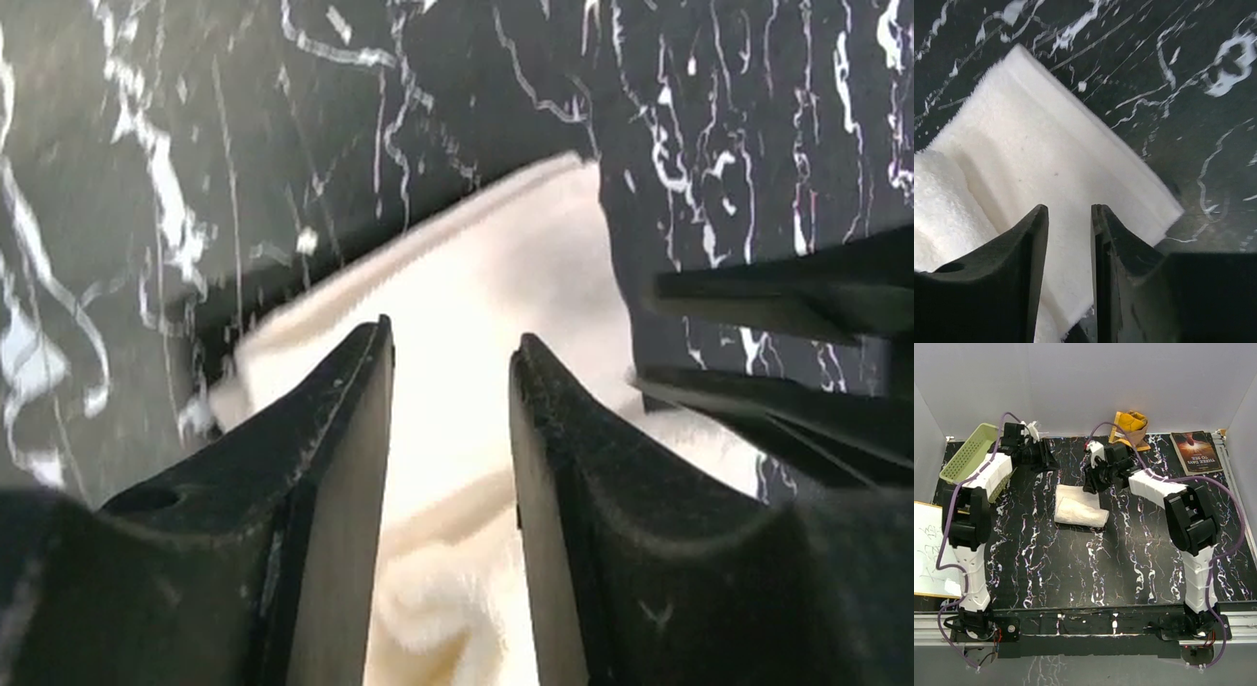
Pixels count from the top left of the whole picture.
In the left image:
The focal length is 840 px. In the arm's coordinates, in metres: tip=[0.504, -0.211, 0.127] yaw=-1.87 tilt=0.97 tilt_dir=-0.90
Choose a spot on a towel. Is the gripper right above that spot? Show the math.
Towel: pixel (507, 263)
Going straight down, the gripper lands at: (212, 263)
Error right in the picture ≈ 0.098 m
Error up in the picture ≈ -0.009 m
Picture right, in the arm's axes = (cos(yaw), sin(yaw)) = (cos(-1.87), sin(-1.87)) = (-0.295, -0.956)
Picture up, in the arm's axes = (-sin(yaw), cos(yaw)) = (0.956, -0.295)
Move = error right · picture right + error up · picture up = 0.098 · (-0.295, -0.956) + (-0.009) · (0.956, -0.295) = (-0.038, -0.091) m
Goal = tip + move = (0.504, -0.211) + (-0.038, -0.091) = (0.466, -0.302) m
Distance to move = √((-0.038)² + (-0.091)²) = 0.099 m
Lined up (within 0.02 m)? 0.099 ≥ 0.02, so no
